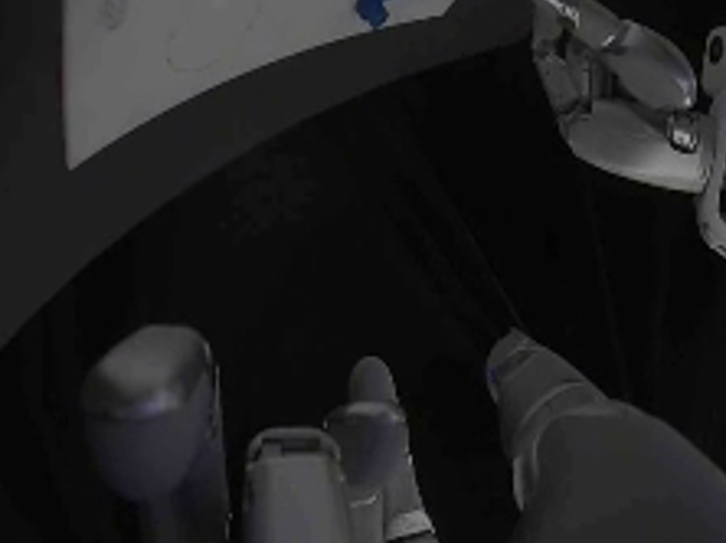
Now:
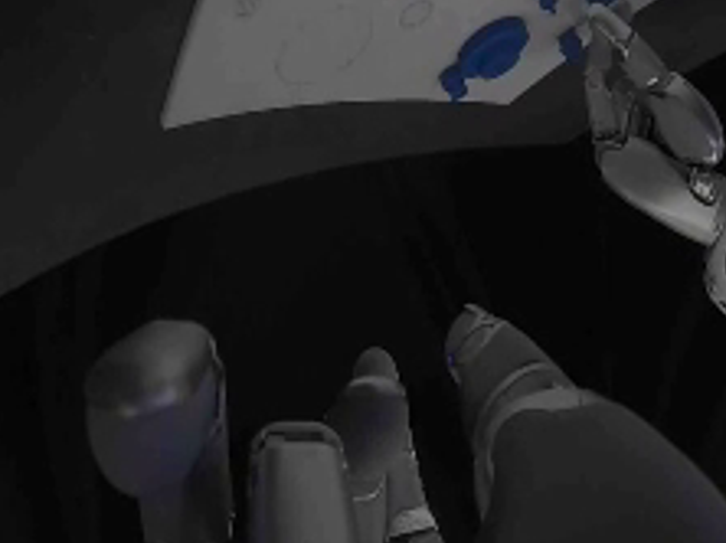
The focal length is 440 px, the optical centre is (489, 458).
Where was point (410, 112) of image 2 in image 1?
[334, 54]
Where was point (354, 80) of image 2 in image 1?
[261, 41]
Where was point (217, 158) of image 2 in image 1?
[139, 171]
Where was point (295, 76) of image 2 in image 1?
[194, 61]
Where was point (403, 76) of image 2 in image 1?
[314, 20]
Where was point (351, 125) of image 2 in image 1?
[275, 88]
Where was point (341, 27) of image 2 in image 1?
out of view
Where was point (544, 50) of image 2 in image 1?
out of view
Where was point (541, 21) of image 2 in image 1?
out of view
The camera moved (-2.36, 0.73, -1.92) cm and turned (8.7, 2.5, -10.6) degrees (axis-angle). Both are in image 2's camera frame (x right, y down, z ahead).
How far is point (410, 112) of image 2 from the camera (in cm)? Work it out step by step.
Same point in image 1: (334, 54)
Lens distortion: too large to triangulate
Depth ≈ 37.3 cm
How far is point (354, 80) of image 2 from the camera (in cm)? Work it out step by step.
Same point in image 1: (261, 41)
Lens distortion: too large to triangulate
Depth ≈ 26.1 cm
